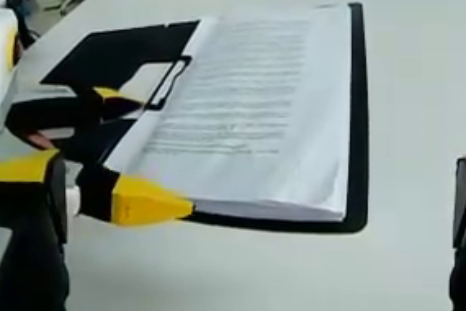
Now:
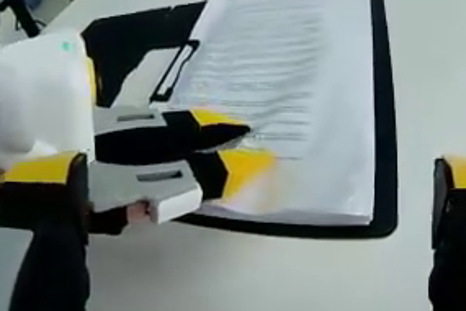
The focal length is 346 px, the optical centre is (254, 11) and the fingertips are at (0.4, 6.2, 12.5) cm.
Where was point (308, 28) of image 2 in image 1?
[292, 47]
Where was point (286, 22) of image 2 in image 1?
[272, 41]
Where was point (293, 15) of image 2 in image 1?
[278, 35]
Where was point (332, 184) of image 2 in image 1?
[308, 184]
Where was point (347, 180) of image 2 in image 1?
[323, 181]
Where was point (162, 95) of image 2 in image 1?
[155, 105]
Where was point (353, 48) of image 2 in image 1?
[333, 66]
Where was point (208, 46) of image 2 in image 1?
[199, 61]
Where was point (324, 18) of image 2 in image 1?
[308, 39]
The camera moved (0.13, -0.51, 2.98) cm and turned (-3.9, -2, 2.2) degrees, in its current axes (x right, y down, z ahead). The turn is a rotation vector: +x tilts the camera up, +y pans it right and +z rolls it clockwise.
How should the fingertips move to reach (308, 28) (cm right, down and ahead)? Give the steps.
Same point in image 1: (292, 47)
Lens distortion: small
Corrected for the turn = (292, 47) rotated by (3.9, 2, -2.2) degrees = (305, 22)
Shift in y = 22 - 28 = -6 px, too small to triangulate
Depth ~ 34.9 cm
Right of the camera = (x - centre x) * depth / focal length = (308 - 254) * 34.9 / 346 = 5.4 cm
Down from the camera = (y - centre y) * depth / focal length = (28 - 11) * 34.9 / 346 = 1.7 cm
Offset = (right, down, depth) - fingertips = (5.4, 1.7, 34.9) - (0.4, 6.2, 12.5) = (5.0, -4.5, 22.4) cm
Would the fingertips close on that exact spot? no
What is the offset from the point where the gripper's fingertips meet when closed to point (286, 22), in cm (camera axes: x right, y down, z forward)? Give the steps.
Same point in image 1: (272, 41)
Lens distortion: small
Corrected for the turn = (272, 41) rotated by (3.9, 2, -2.2) degrees = (285, 16)
Shift in y = 16 - 22 = -6 px, too small to triangulate
Depth ~ 36.9 cm
Right of the camera = (x - centre x) * depth / focal length = (286 - 254) * 36.9 / 346 = 3.4 cm
Down from the camera = (y - centre y) * depth / focal length = (22 - 11) * 36.9 / 346 = 1.2 cm
Offset = (right, down, depth) - fingertips = (3.4, 1.2, 36.9) - (0.4, 6.2, 12.5) = (3.0, -5.0, 24.4) cm
Would the fingertips close on that exact spot? no
